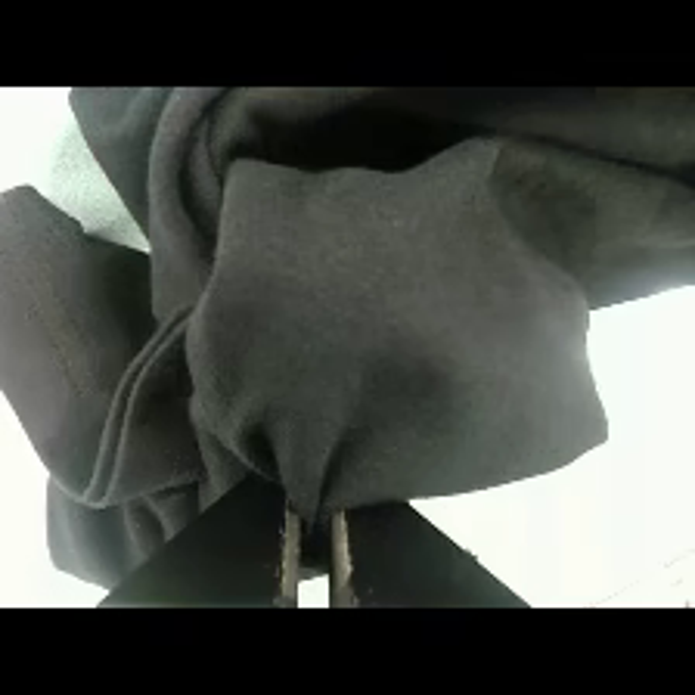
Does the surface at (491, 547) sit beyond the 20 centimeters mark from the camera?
Yes

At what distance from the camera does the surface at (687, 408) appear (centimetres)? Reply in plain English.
Depth: 29.1 centimeters.

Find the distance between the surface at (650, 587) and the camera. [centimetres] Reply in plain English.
Its depth is about 32.0 centimeters.

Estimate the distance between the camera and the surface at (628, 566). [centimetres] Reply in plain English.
Estimated at 31.0 centimeters.

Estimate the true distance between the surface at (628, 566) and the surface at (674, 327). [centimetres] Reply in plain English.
Roughly 10.4 centimeters.

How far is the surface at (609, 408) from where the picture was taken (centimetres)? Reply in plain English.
Around 27.5 centimeters.

